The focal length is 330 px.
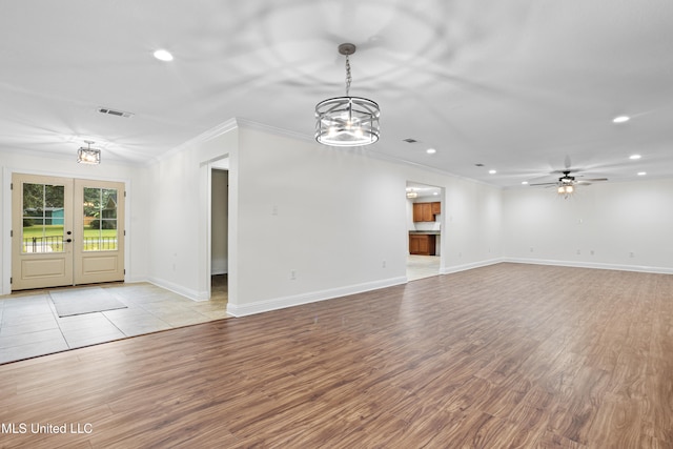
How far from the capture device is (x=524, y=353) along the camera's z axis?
3.20 metres

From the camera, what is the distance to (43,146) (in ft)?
18.6

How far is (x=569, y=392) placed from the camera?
245 cm

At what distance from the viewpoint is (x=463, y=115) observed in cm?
413

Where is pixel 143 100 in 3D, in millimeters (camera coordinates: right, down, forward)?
(-2172, -1397, 3693)

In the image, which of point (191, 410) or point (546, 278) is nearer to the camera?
point (191, 410)

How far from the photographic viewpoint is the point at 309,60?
2.78m

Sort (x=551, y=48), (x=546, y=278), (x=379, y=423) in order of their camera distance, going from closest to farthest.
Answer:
(x=379, y=423) < (x=551, y=48) < (x=546, y=278)

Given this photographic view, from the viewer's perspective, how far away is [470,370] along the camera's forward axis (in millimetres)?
2832

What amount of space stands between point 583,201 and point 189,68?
11.4 m

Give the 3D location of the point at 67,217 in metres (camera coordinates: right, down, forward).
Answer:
(-5.30, -0.15, 6.47)

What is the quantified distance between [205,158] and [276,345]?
318 centimetres

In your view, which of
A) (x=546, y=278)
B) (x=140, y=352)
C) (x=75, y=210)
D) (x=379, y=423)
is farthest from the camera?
(x=546, y=278)

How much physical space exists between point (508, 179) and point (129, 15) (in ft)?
31.5

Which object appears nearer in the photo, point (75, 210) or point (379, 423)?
point (379, 423)

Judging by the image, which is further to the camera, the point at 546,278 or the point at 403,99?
the point at 546,278

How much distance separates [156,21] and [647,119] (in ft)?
18.3

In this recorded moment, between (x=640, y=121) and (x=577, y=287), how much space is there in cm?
362

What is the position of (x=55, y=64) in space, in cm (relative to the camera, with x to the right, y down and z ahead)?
(-245, -139, 286)

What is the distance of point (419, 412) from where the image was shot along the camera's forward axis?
219 cm

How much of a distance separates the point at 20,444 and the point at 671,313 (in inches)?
282

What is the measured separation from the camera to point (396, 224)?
270 inches

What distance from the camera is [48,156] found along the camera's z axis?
20.3ft
